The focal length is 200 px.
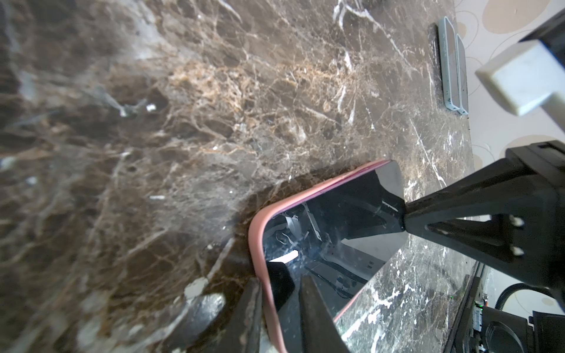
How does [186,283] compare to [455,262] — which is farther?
[455,262]

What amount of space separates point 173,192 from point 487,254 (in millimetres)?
203

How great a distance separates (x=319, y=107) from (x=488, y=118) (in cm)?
63.4

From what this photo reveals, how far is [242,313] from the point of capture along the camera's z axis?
0.070m

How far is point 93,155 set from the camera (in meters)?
0.065

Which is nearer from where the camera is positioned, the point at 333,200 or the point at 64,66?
the point at 64,66

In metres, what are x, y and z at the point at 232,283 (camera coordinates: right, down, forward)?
(-0.022, 0.046, 0.092)

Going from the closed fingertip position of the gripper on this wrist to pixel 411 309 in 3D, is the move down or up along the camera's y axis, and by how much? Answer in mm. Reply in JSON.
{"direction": "down", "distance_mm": 82}

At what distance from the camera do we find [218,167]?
3.60 inches

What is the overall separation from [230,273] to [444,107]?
0.437 meters

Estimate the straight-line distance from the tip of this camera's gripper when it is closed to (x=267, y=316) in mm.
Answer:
13

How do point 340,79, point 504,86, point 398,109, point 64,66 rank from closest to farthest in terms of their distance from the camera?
point 64,66, point 504,86, point 340,79, point 398,109

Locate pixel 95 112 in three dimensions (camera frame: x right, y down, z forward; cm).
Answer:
(-6.2, -2.0, 6.6)

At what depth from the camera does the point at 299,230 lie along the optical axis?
0.340 ft

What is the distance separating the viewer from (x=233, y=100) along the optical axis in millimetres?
98

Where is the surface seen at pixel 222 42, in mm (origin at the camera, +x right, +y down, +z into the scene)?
(-28, -61, 97)

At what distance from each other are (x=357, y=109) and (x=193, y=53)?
13.2 cm

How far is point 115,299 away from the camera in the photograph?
0.066 metres

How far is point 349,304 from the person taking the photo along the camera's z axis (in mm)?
126

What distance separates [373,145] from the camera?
7.22 inches

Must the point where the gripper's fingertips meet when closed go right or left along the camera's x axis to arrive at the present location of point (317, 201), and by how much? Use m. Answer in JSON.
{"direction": "right", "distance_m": 0.022}

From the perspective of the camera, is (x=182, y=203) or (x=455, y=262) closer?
(x=182, y=203)

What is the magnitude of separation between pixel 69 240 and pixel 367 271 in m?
0.155

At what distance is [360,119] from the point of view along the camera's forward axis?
171mm

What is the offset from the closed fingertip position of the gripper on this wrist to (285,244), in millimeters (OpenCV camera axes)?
(4, -20, 4)

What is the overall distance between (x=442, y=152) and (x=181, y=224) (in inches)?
15.49

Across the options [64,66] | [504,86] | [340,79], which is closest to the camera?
[64,66]
